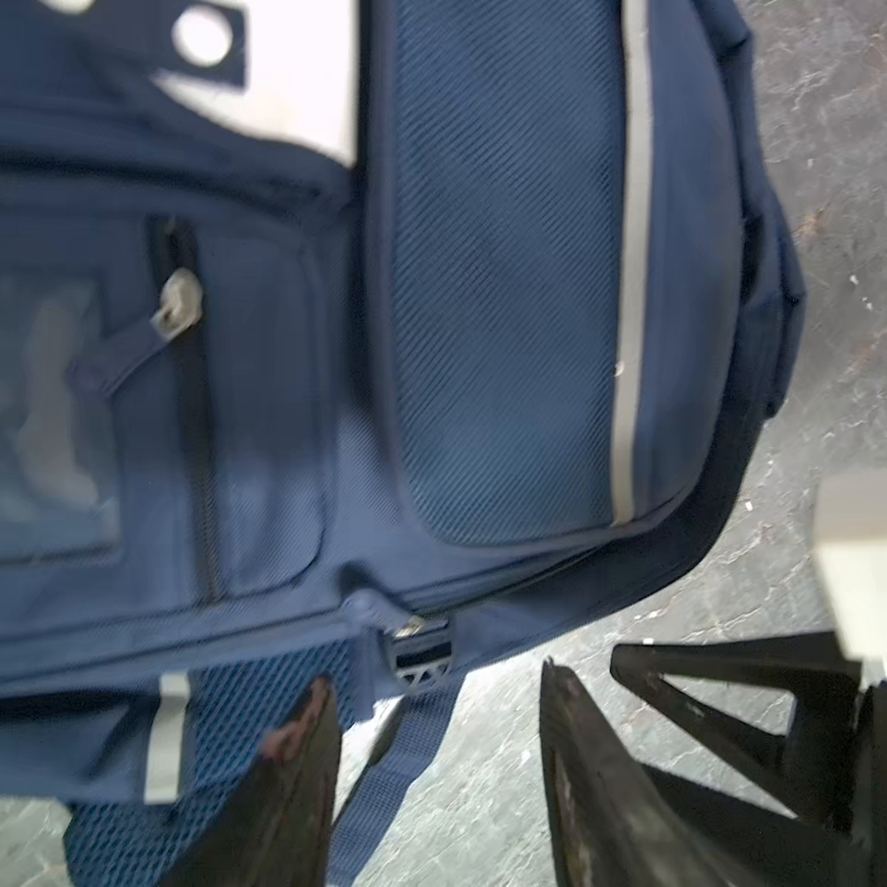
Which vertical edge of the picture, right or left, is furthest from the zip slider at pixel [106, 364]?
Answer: right
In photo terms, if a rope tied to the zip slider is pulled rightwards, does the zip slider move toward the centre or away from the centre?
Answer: toward the centre
